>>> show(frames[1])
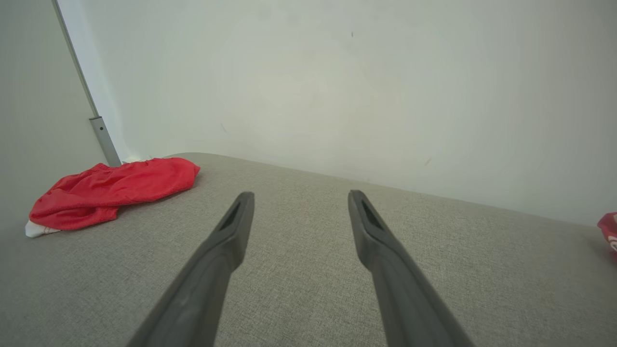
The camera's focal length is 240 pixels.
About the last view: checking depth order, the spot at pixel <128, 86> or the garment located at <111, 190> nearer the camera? The closer one is the garment located at <111, 190>.
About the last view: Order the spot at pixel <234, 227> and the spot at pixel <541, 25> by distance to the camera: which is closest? The spot at pixel <234, 227> is nearer.
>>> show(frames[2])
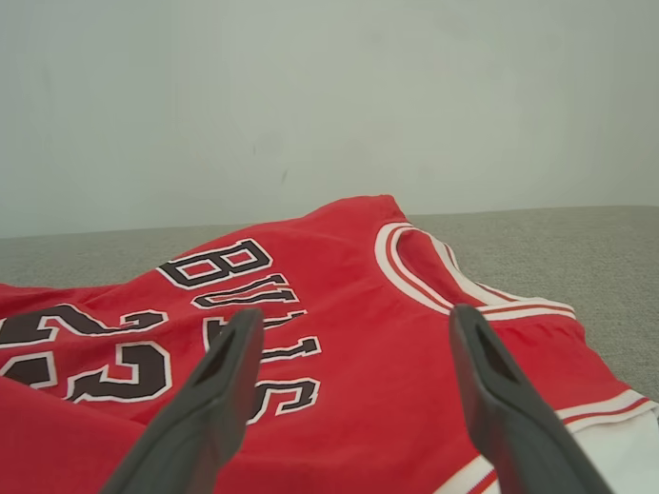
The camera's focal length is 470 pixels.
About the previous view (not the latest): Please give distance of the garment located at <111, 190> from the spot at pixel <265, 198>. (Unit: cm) I'd say 25.3 centimetres.
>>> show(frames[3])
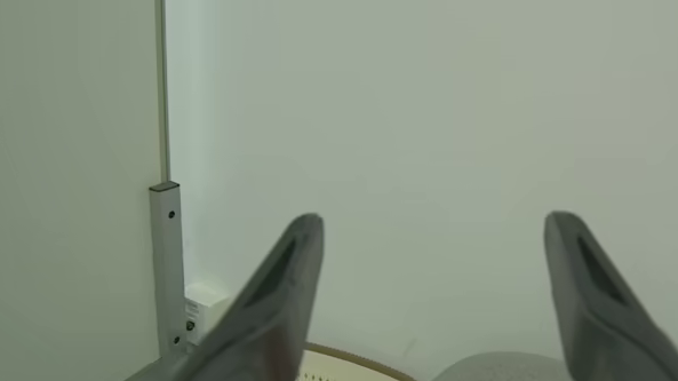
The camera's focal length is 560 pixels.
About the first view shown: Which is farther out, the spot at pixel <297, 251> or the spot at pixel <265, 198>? The spot at pixel <265, 198> is more distant.
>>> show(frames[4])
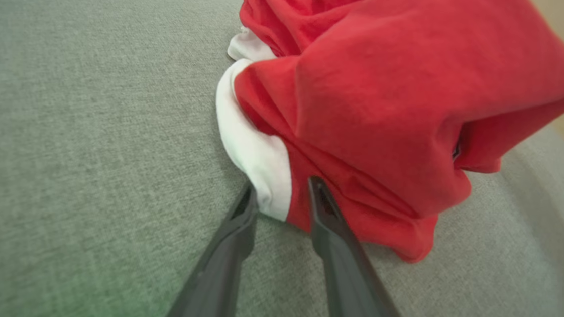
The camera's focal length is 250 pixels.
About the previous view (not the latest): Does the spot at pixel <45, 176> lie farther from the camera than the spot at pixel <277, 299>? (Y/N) Y
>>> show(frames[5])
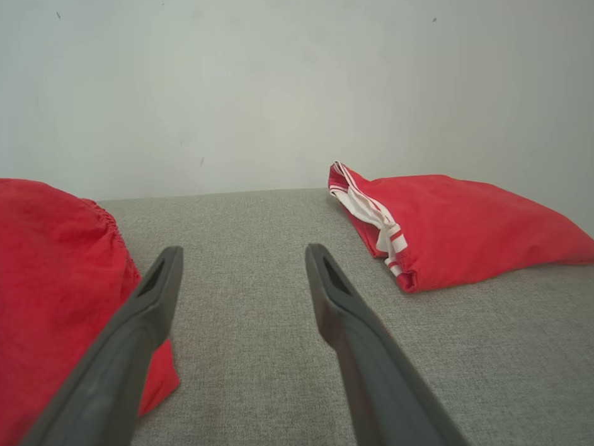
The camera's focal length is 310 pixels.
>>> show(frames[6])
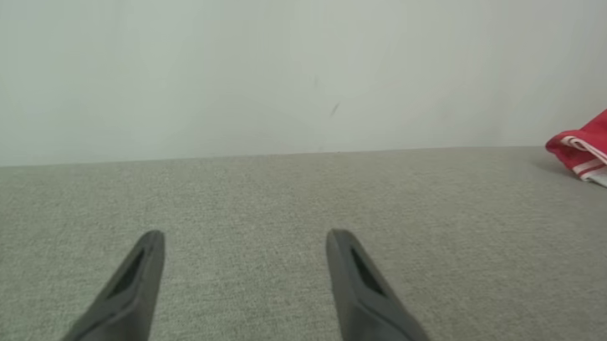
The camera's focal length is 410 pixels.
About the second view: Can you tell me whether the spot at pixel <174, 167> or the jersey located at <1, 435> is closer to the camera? Pretty sure it's the jersey located at <1, 435>.
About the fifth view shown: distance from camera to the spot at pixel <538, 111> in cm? It's about 55.4 centimetres away.
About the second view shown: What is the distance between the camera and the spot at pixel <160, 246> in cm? That's 41.7 centimetres.
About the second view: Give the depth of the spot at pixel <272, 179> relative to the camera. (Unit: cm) The spot at pixel <272, 179> sits about 60.6 centimetres away.
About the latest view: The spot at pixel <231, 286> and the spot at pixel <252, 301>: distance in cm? That's roughly 1.4 centimetres.
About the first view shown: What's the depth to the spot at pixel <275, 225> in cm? Estimated at 29.7 centimetres.
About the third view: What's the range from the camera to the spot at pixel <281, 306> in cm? Around 8.3 centimetres.
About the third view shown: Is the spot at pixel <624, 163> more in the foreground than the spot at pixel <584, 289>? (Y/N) N
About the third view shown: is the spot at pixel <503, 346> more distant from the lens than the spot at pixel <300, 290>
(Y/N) Y
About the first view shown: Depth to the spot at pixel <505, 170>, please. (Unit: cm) About 42.9 centimetres.
